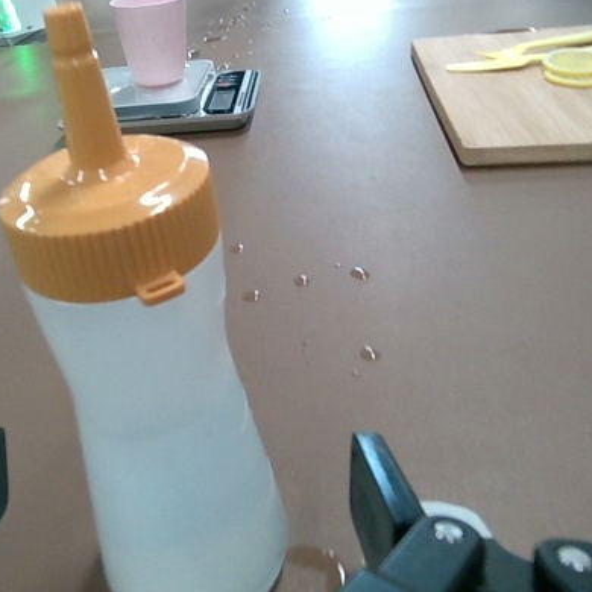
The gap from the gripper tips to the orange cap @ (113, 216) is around 3.0 in.
